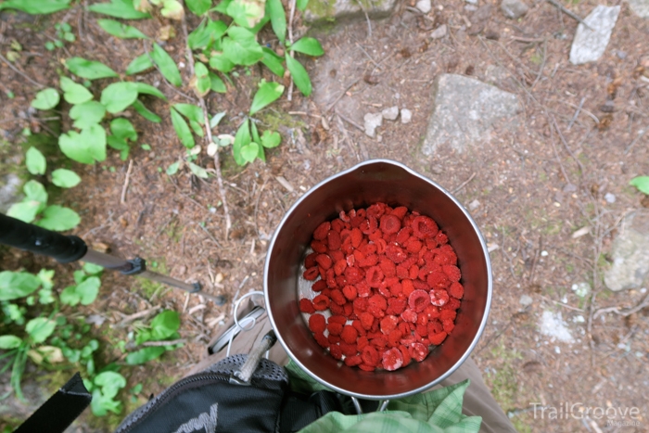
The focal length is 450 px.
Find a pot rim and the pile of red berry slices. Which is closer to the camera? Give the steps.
Pot rim: pixel (488, 283), depth: about 23.5 cm
Pile of red berry slices: pixel (381, 286), depth: about 29.2 cm
Depths: 23.5 < 29.2
Closer to the camera: pot rim
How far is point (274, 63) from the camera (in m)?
0.382
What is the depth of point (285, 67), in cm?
39.3
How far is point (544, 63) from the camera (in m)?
0.394
